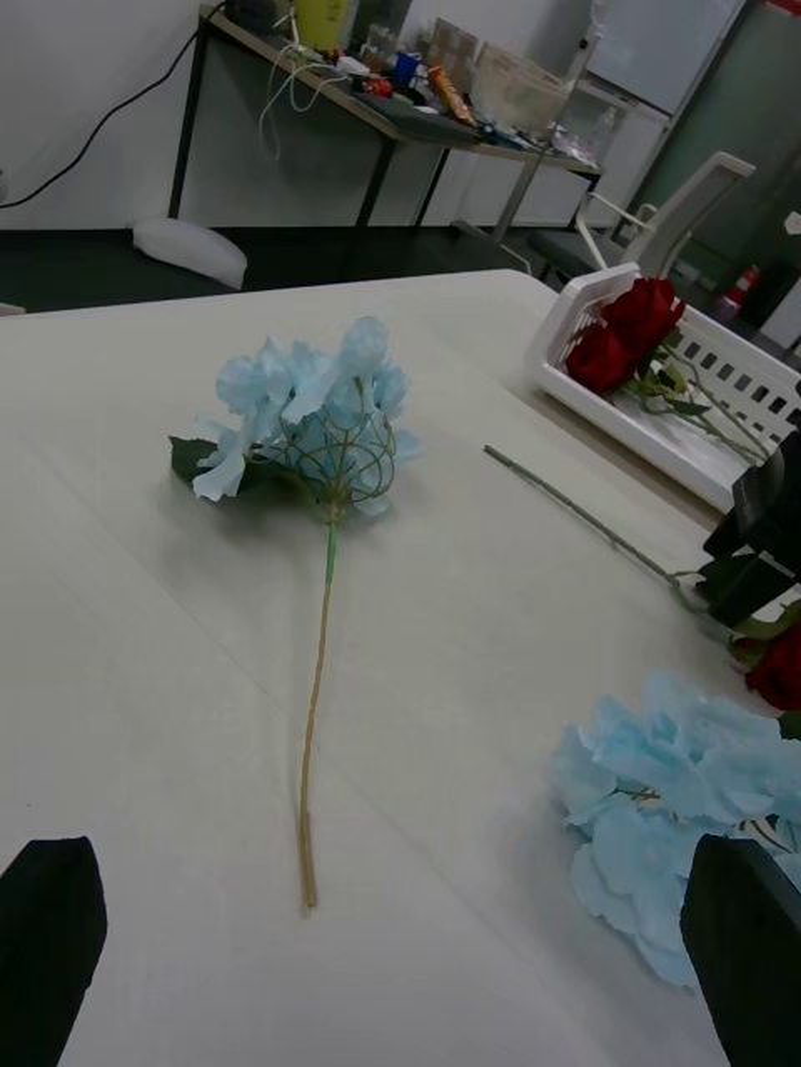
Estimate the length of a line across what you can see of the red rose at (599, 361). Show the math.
Physical size ~ 6.9 cm
Edge pixels: (579, 342), (623, 383)
Apparent size = sqrt((623 - 579)**2 + (383 - 342)**2) = 60 px
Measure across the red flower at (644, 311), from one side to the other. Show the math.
Physical size ~ 6.8 cm
Edge pixels: (628, 291), (666, 336)
Apparent size = sqrt((666 - 628)**2 + (336 - 291)**2) = 59 px
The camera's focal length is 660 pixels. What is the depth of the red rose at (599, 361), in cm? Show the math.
Distance = focal length * physical size / apparent size = 660 * 6.9 / 60 = 75.9 cm
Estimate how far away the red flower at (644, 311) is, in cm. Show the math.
Distance = focal length * physical size / apparent size = 660 * 6.8 / 59 = 76.1 cm
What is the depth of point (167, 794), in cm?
27.5
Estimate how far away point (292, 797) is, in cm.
29.4
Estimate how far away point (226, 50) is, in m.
2.024
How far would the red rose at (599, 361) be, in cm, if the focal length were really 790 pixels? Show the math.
Distance = focal length * physical size / apparent size = 790 * 6.9 / 60 = 90.8 cm
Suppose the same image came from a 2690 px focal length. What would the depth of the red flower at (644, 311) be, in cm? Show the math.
Distance = focal length * physical size / apparent size = 2690 * 6.8 / 59 = 310.0 cm
